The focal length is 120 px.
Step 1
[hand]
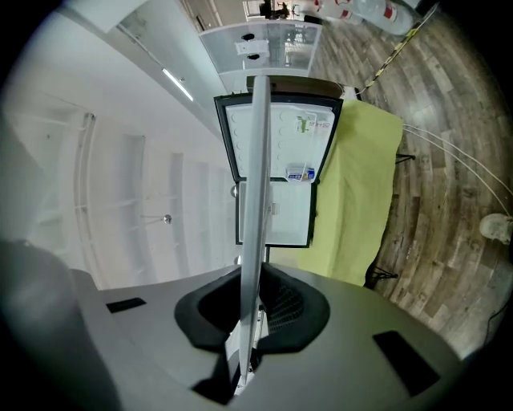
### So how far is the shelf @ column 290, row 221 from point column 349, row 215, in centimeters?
48.1 cm

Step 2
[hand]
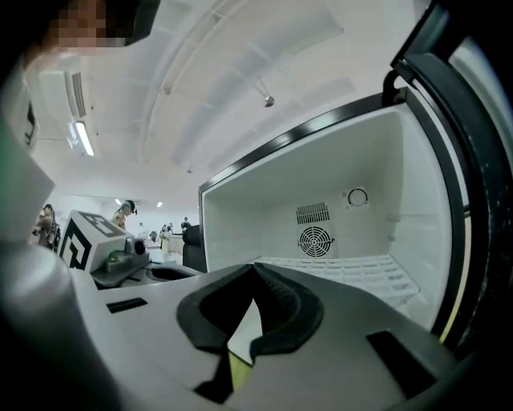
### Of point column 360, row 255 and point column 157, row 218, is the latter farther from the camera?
yes

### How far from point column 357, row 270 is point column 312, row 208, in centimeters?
20.1 cm

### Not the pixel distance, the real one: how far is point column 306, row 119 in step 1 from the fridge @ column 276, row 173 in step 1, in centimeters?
29.6 cm

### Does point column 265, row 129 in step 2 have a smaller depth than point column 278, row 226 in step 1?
no

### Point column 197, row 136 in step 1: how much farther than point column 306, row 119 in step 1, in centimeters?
212.2 cm

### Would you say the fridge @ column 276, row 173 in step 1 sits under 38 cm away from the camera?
no

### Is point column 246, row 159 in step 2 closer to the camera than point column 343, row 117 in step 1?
yes

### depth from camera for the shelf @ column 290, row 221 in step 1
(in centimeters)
90.5 cm

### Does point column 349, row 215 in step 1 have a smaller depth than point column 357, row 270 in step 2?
no

